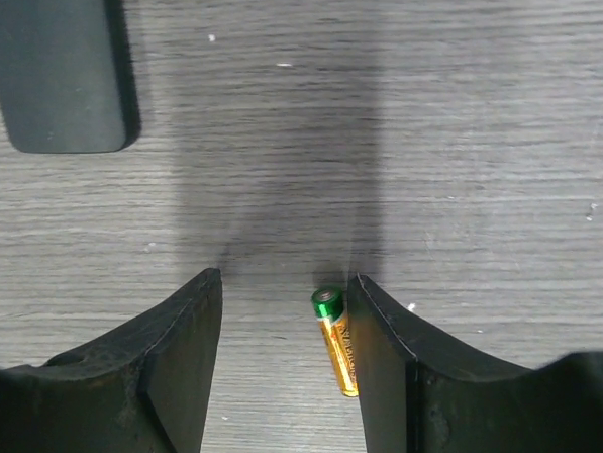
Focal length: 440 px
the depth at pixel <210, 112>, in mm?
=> 132 millimetres or so.
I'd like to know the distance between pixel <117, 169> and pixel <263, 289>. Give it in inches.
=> The distance is about 2.5 inches.
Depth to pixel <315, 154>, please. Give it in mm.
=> Maybe 135 millimetres.
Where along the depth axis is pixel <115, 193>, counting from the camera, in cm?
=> Depth: 14.5 centimetres.
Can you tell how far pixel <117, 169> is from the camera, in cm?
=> It's roughly 14.2 centimetres from the lens.
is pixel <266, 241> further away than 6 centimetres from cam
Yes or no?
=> yes
